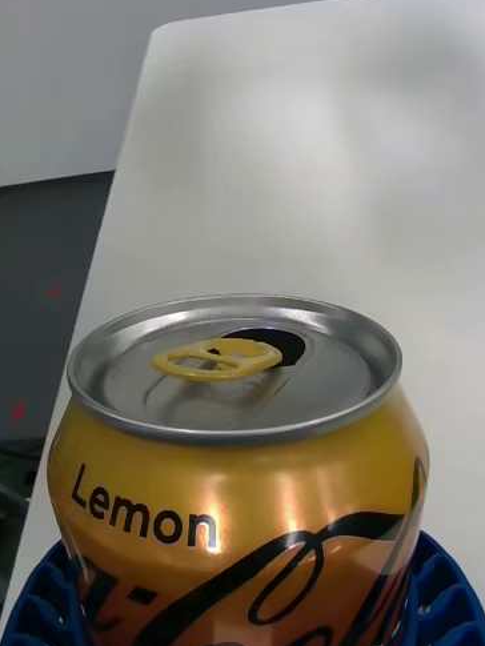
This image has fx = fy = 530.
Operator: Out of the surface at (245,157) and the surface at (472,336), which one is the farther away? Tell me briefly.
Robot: Probably the surface at (245,157).
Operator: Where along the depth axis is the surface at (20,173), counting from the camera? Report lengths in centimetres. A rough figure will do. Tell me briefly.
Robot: Around 206 centimeters.
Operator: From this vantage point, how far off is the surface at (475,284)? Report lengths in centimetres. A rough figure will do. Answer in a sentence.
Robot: I'd say 41 centimeters.
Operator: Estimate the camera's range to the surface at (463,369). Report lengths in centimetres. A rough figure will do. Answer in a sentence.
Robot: The camera is 35 centimeters from the surface at (463,369).
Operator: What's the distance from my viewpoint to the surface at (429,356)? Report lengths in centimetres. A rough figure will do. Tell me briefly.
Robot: 37 centimeters, roughly.
